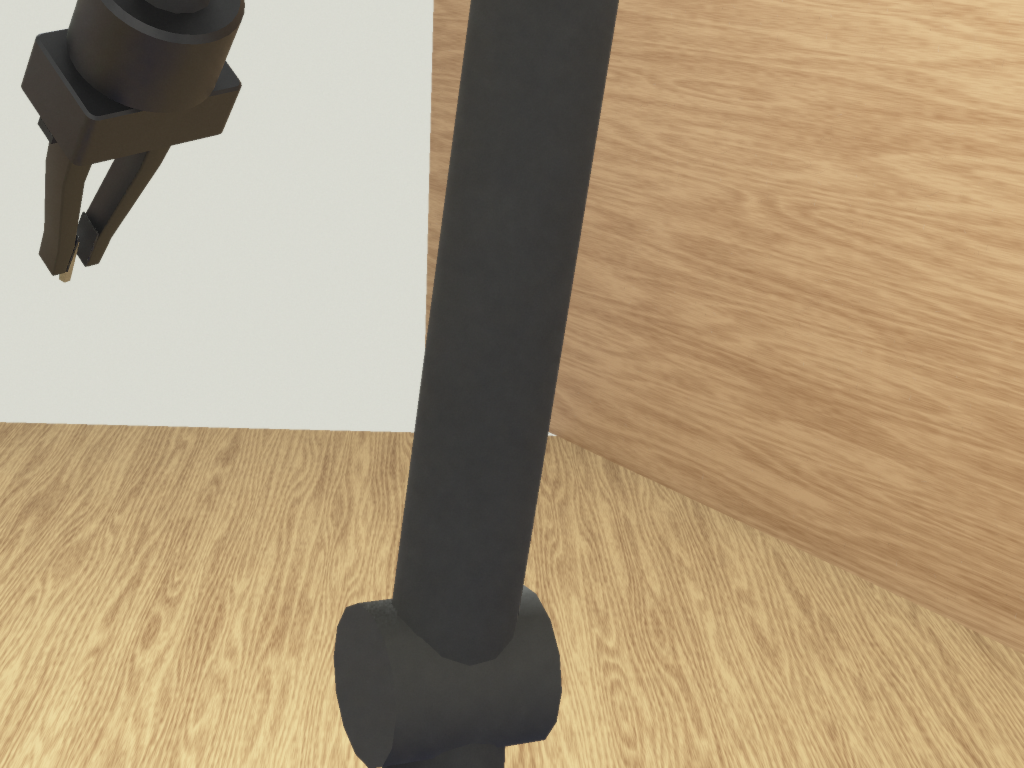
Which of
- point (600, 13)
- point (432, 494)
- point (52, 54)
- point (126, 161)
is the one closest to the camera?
point (600, 13)

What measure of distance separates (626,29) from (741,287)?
0.746m

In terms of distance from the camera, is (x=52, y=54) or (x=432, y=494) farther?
(x=52, y=54)

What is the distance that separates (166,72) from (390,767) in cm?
40.0

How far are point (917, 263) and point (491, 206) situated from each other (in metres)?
3.509

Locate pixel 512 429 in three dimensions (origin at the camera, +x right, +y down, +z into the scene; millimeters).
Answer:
(0, 13, 598)

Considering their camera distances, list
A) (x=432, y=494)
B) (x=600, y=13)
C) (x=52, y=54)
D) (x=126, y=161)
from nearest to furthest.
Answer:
(x=600, y=13)
(x=432, y=494)
(x=52, y=54)
(x=126, y=161)

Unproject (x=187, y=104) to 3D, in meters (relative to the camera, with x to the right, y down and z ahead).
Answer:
(-0.153, -0.132, 0.952)

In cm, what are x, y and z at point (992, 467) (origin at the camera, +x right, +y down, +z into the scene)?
(91.4, 15.9, 384.0)

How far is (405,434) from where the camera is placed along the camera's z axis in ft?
17.159

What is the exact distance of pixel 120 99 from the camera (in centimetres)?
93.9

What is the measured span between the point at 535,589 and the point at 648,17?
1.459 meters

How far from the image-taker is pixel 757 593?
4097 mm

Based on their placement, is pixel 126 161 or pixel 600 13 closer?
pixel 600 13

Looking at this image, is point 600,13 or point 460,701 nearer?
point 600,13

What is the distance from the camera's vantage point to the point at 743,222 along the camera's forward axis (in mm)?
4472

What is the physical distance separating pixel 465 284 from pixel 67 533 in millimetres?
3878

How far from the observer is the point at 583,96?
0.557 m

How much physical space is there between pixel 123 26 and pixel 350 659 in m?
0.378

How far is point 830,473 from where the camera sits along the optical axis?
4275 mm

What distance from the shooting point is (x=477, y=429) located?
0.596 metres

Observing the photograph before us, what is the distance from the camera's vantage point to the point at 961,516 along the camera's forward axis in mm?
3928

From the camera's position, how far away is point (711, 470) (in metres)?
4.662
